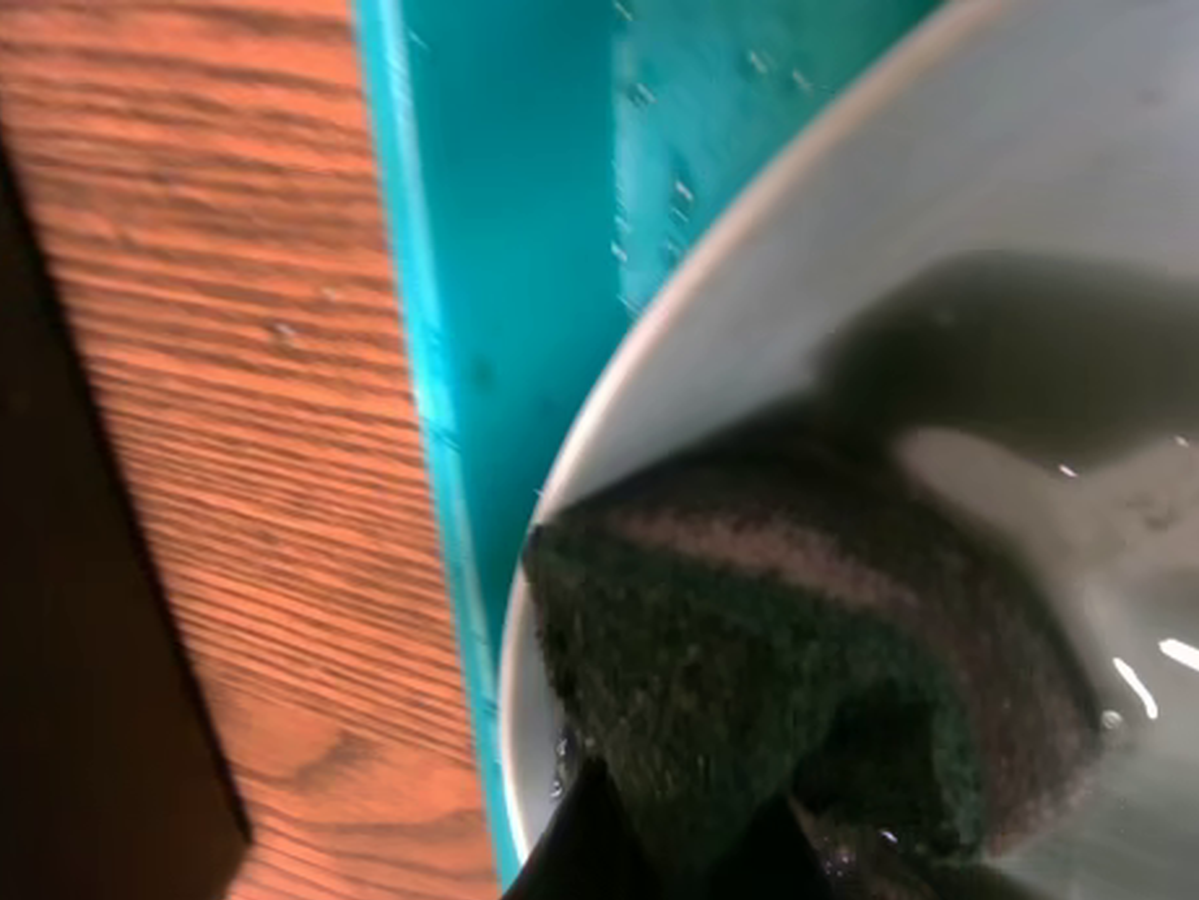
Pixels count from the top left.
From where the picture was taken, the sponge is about 69 millimeters away.
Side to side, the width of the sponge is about 39 millimeters.
